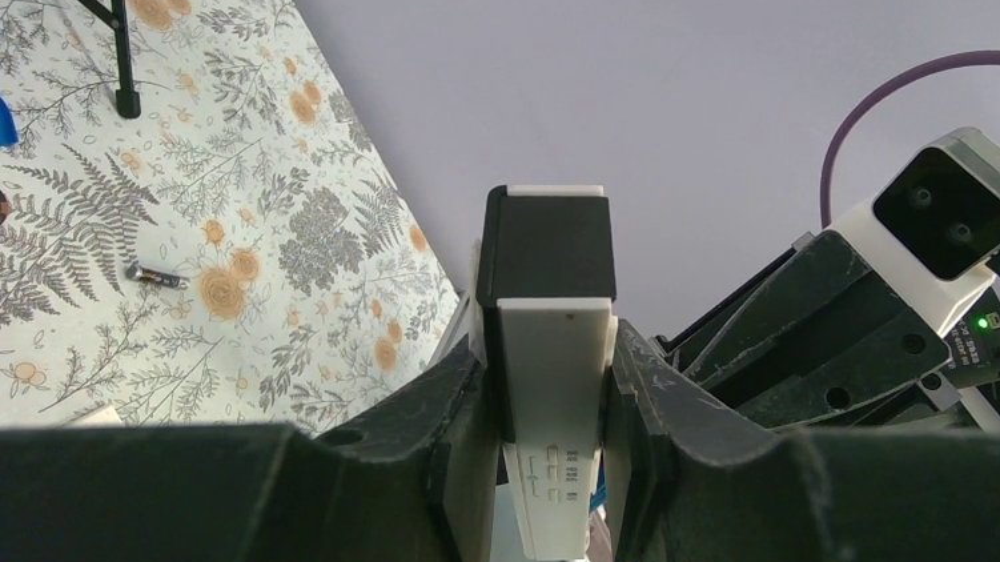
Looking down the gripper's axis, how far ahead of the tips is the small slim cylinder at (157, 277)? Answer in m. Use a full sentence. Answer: The forward offset of the small slim cylinder at (157, 277) from the gripper's fingertips along the gripper's axis is 0.177 m.
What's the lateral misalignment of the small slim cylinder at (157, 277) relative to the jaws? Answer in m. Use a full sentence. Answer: I need to move sideways to line up with the small slim cylinder at (157, 277), and the move is 0.303 m left.
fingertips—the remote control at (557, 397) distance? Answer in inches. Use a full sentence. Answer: The distance separating the remote control at (557, 397) from the fingertips is 1.5 in.
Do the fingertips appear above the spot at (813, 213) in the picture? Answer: No.
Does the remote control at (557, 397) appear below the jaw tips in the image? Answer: Yes.
